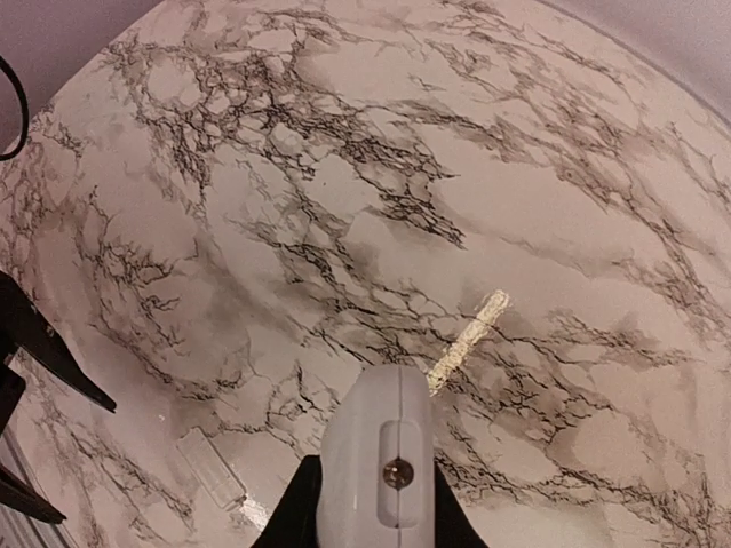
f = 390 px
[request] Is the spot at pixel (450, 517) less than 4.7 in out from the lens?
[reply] yes
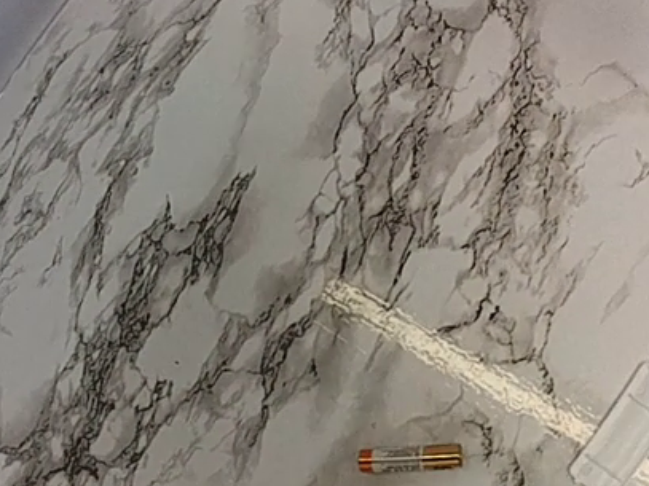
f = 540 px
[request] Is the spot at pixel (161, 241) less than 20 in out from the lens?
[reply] yes
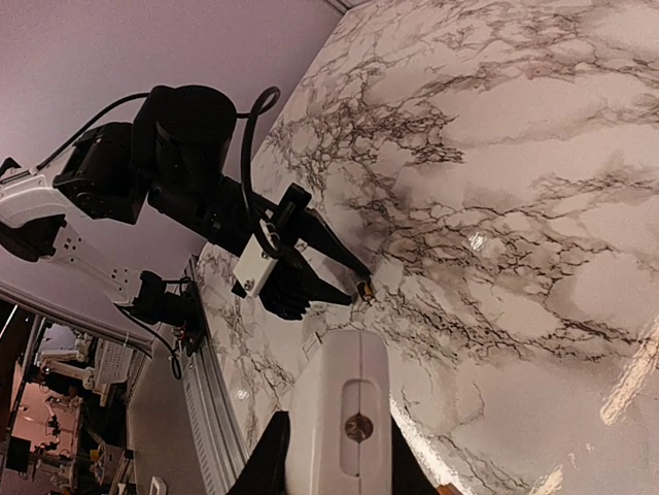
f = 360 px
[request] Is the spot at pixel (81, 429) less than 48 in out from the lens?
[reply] no
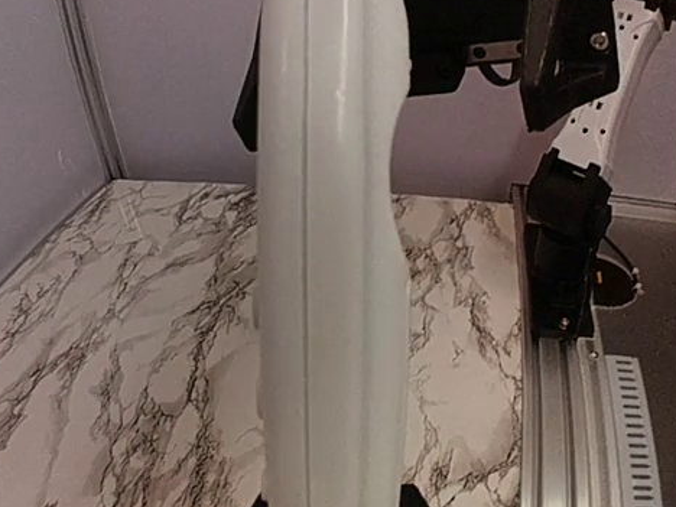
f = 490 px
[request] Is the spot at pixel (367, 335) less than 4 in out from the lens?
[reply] yes
